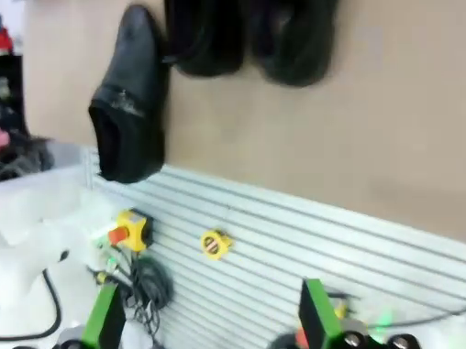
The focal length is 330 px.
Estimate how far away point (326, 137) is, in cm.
35.5
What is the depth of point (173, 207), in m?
0.745
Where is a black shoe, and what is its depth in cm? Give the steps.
Pixel: (126, 109)
Edge pixels: (95, 91), (165, 95)
Size in the image = √((165 − 95)² + (95 − 91)²) = 70 px
Actual size ≈ 10.2 cm
Distance from the camera = focal length × actual size / size in the image = 330 × 10.2 / 70 = 48.1 cm
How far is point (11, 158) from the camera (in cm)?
295.4
